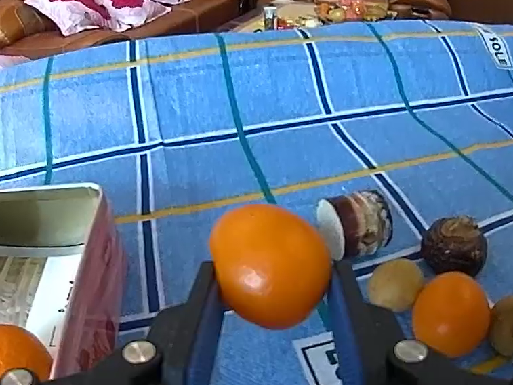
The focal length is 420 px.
**The dark round fruit at column 455, row 245 doesn't move. Which way, right or left, does the small orange at column 274, row 263 need to travel in the image to reach it?**
right

**Using the blue plaid cloth at column 187, row 129 as the anchor, say whether the dark round fruit at column 455, row 245 is right or left of it in the image.**
right

**Does the small orange at column 274, row 263 measure wider than 80 mm?**
Nope

**With respect to the image's vertical axis, is the dark round fruit at column 455, row 245 displaced down or up from the blue plaid cloth at column 187, row 129?**
down

**To reach where the small orange at column 274, row 263 sits, must the blue plaid cloth at column 187, row 129 move closer to the camera or farther from the camera?**
closer

**Would getting the dark round fruit at column 455, row 245 to the small orange at column 274, row 263 involve moving it closer to the camera or farther from the camera?**
closer

